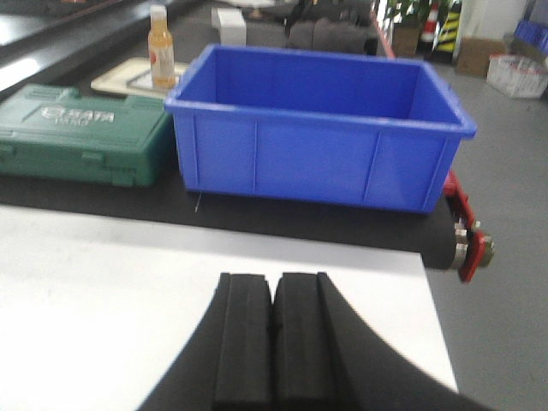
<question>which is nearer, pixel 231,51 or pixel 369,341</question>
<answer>Pixel 369,341</answer>
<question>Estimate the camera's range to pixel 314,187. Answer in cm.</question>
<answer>72.7 cm</answer>
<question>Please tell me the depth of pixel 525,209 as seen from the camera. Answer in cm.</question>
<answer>224.8 cm</answer>
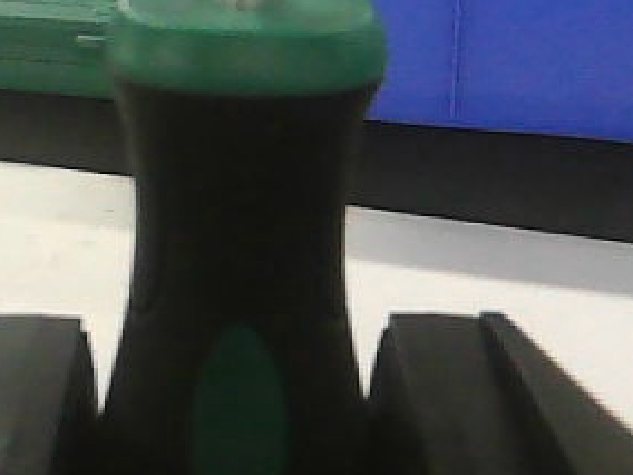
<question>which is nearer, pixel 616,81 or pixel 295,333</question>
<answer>Pixel 295,333</answer>
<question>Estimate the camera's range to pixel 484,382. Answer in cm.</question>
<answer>10.6 cm</answer>
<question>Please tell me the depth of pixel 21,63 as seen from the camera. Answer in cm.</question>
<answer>87.8 cm</answer>
